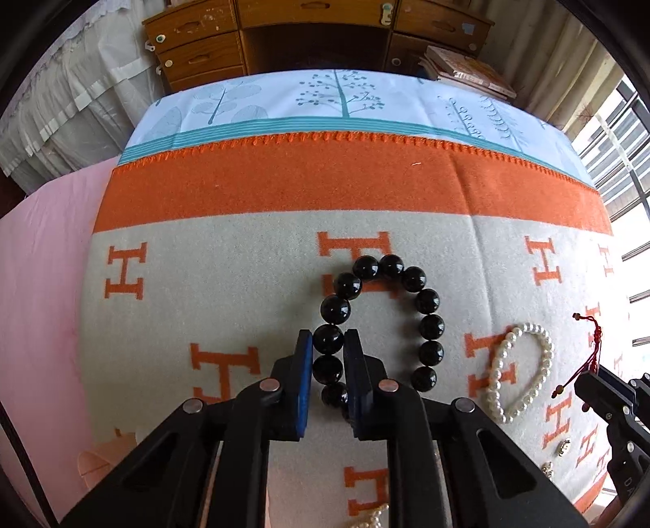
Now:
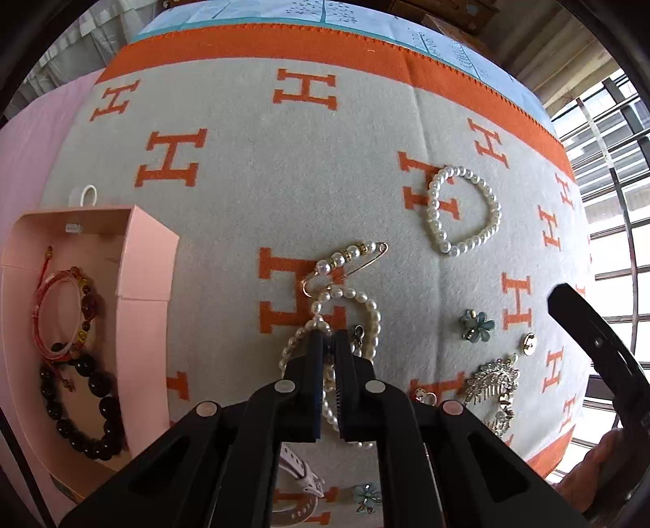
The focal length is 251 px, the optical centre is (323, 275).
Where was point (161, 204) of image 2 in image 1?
hidden
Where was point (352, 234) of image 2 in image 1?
hidden
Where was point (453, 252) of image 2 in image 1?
[507, 420]
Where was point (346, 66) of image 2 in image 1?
[397, 207]
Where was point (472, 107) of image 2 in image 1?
[526, 213]
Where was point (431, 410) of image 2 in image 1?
on the gripper
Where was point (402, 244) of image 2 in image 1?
hidden
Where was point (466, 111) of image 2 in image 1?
[522, 226]
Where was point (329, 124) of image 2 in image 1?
[393, 324]
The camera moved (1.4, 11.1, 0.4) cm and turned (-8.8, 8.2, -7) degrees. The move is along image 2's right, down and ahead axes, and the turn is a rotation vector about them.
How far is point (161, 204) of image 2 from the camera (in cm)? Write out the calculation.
Match in image 1: hidden, so can't triangulate
Depth by eye ≈ 12.1 cm
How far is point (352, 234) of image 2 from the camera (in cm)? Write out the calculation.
Match in image 1: hidden, so can't triangulate
Depth by eye ≈ 13.9 cm
